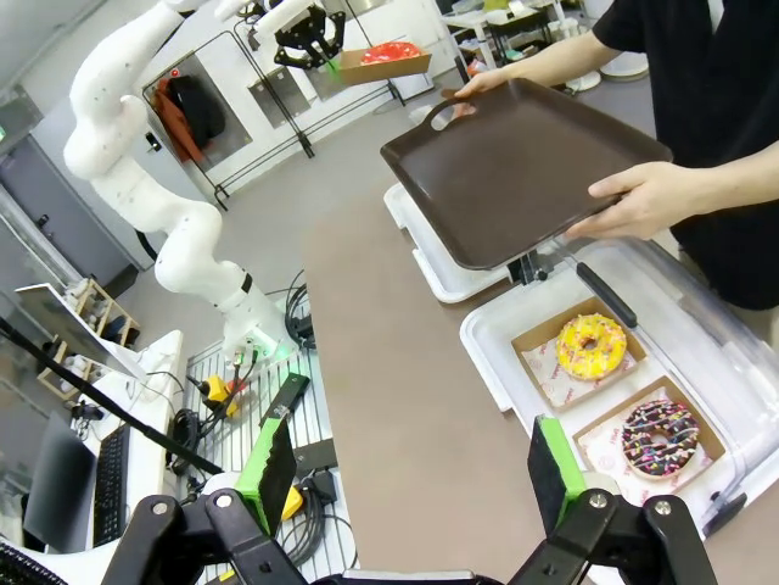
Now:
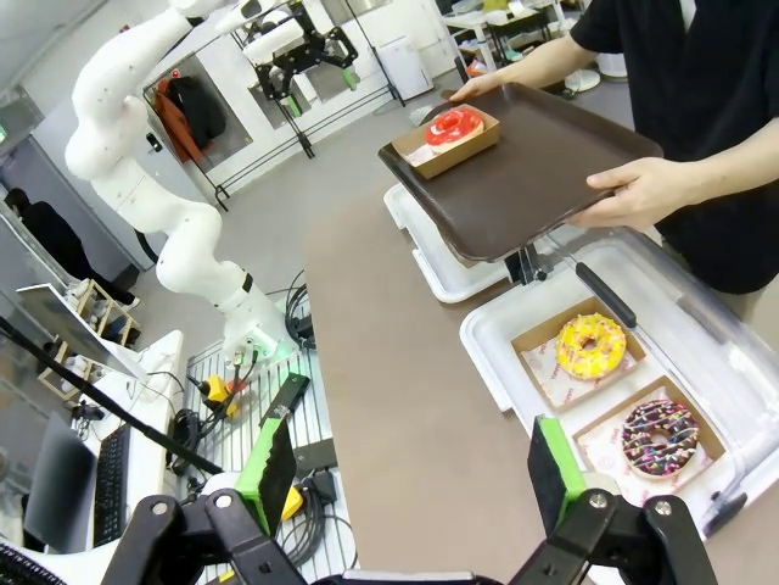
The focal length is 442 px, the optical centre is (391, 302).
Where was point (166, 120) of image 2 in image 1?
[165, 119]
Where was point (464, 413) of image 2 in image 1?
[464, 413]
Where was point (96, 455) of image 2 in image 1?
[96, 455]
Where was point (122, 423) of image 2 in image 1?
[121, 423]
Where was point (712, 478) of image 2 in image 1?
[712, 478]
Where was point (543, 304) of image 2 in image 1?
[544, 304]
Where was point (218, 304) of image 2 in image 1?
[217, 304]
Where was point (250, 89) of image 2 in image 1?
[249, 88]
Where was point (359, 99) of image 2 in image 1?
[359, 98]
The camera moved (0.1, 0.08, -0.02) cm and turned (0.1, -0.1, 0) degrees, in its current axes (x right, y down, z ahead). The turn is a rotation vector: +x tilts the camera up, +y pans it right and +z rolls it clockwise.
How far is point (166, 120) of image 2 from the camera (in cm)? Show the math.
Same point in image 1: (165, 119)
Lens distortion: too large to triangulate
Estimated depth ≈ 347.5 cm
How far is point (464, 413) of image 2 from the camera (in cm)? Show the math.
Same point in image 1: (464, 413)
Lens distortion: small
Corrected for the turn = (464, 413) rotated by (-0.1, 0.1, 0) degrees = (465, 414)
Parallax in x = 465 − 464 = 1 px, too small to triangulate
Estimated depth ≈ 59.8 cm
